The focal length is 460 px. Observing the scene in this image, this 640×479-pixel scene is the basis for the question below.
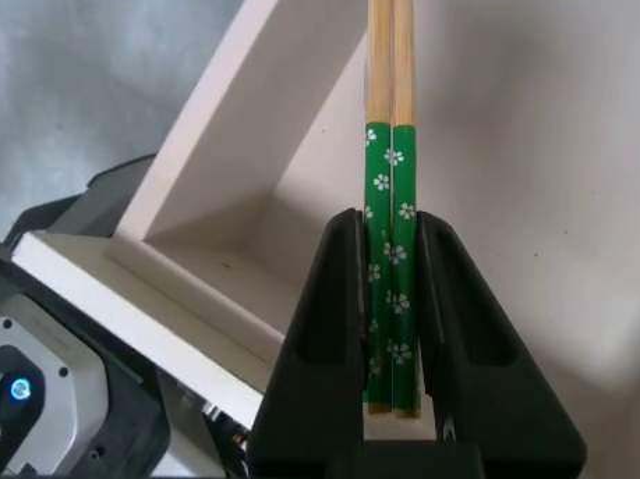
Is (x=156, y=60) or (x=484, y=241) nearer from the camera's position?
(x=484, y=241)

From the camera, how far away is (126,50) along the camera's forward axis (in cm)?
86.6

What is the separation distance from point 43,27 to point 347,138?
84.3 centimetres

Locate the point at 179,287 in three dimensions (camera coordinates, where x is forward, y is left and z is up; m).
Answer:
(0.258, 0.077, -0.027)

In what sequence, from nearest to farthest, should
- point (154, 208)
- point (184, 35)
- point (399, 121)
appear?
point (399, 121) → point (154, 208) → point (184, 35)

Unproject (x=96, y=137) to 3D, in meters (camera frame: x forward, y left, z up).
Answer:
(0.878, 0.414, 0.191)

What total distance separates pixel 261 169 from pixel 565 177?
22.4 centimetres

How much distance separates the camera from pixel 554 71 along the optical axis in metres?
0.32

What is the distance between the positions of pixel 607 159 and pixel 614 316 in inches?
4.42

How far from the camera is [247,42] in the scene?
0.776 ft

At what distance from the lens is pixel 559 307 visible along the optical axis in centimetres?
32.1

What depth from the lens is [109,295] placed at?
227 mm

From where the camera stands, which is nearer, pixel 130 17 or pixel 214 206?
pixel 214 206

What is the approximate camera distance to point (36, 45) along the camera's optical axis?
0.92m

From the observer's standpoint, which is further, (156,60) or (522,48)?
(156,60)

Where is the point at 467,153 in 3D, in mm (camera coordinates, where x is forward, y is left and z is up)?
(338, -112, 65)

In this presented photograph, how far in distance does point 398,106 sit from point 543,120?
0.24 m

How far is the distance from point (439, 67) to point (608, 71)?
11.8cm

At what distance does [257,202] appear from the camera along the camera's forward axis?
0.38 metres

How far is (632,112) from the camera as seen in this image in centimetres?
30.2

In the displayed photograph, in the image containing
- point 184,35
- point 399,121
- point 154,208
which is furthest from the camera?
point 184,35

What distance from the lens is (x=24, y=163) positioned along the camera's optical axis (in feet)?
3.04

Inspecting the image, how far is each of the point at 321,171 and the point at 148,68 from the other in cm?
62.2
